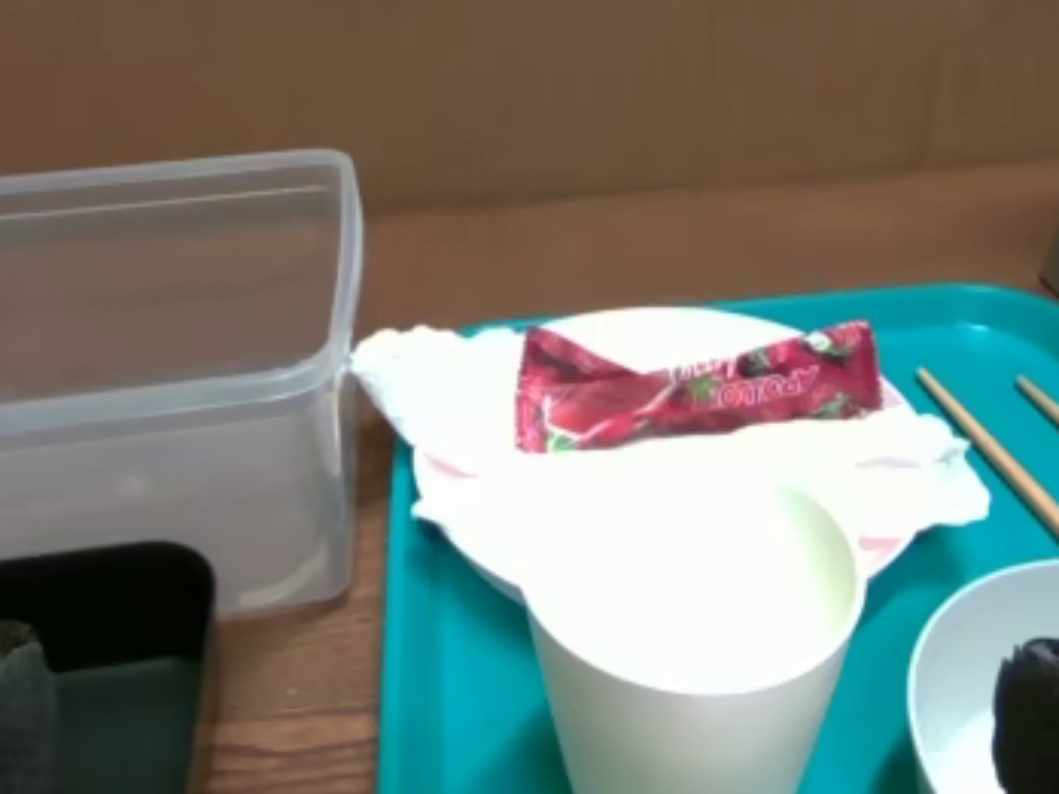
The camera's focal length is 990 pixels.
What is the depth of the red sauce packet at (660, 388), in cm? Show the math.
Real size ~ 13.2 cm
Edge pixels: (518, 391), (877, 384)
Size in the image = sqrt((877 - 518)**2 + (391 - 384)**2) = 359 px
Depth = focal length * real size / size in the image = 990 * 13.2 / 359 = 36.4 cm
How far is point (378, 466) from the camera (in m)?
0.390
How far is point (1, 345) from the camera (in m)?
0.445
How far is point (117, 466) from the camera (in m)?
0.283
